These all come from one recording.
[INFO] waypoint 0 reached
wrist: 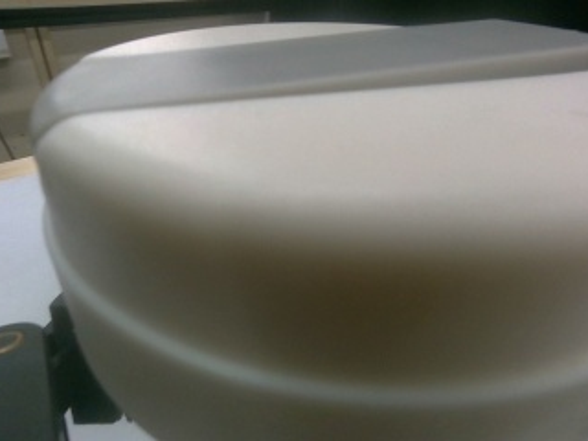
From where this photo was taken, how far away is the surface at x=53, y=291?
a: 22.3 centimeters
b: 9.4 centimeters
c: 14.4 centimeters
a
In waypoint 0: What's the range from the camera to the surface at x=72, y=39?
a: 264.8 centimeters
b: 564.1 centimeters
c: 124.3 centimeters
c
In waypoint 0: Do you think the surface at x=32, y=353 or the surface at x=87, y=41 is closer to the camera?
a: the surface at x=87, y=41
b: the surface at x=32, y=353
b
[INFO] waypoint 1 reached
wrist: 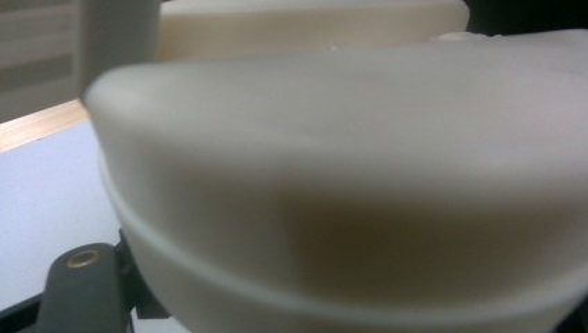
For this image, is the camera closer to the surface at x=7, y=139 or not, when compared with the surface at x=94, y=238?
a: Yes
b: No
b
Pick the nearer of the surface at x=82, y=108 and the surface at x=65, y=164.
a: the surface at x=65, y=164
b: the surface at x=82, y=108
a
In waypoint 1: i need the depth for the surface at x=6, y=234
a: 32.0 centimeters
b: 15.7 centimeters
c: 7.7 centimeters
b
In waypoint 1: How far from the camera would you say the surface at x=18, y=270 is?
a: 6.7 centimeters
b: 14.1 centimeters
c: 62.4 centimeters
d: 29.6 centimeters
b
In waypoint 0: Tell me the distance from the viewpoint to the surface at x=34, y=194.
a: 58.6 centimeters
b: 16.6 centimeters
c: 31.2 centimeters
c
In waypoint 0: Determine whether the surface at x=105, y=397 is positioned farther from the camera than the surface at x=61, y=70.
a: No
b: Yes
a
